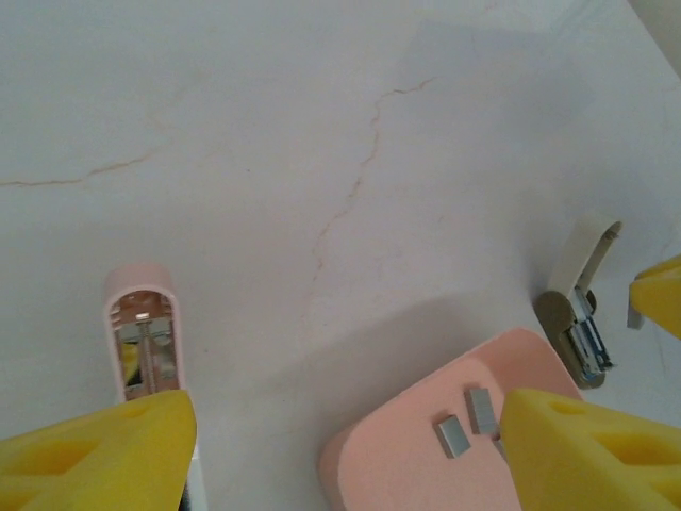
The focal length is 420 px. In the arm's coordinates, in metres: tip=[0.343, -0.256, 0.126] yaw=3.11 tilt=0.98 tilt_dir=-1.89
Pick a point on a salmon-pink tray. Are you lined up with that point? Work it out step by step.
Salmon-pink tray: at (394, 468)
Spot straight below the gripper: (251, 438)
Offset right in the image ~ 0.069 m
Offset up in the image ~ -0.012 m
Image right, in the arm's axes = (cos(yaw), sin(yaw)) = (cos(3.11), sin(3.11)) = (-1.000, 0.032)
Image up, in the arm's axes = (-sin(yaw), cos(yaw)) = (-0.032, -1.000)
Move = offset right * image right + offset up * image up = 0.069 * (-1.000, 0.032) + (-0.012) * (-0.032, -1.000) = (-0.069, 0.014) m
Target = tip + move = (0.343, -0.256) + (-0.069, 0.014) = (0.274, -0.242) m
Length of the move = sqrt((-0.069)**2 + 0.014**2) = 0.070 m
Lined up (within 0.02 m)? 0.070 >= 0.02, so no
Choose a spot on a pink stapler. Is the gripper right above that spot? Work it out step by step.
Pink stapler: at (144, 341)
Spot straight below the gripper: (251, 438)
Offset right in the image ~ -0.048 m
Offset up in the image ~ 0.028 m
Image right, in the arm's axes = (cos(yaw), sin(yaw)) = (cos(3.11), sin(3.11)) = (-1.000, 0.032)
Image up, in the arm's axes = (-sin(yaw), cos(yaw)) = (-0.032, -1.000)
Move = offset right * image right + offset up * image up = -0.048 * (-1.000, 0.032) + 0.028 * (-0.032, -1.000) = (0.047, -0.030) m
Target = tip + move = (0.343, -0.256) + (0.047, -0.030) = (0.390, -0.286) m
Length of the move = sqrt(0.047**2 + (-0.030)**2) = 0.056 m
Lined up (within 0.02 m)? 0.056 >= 0.02, so no
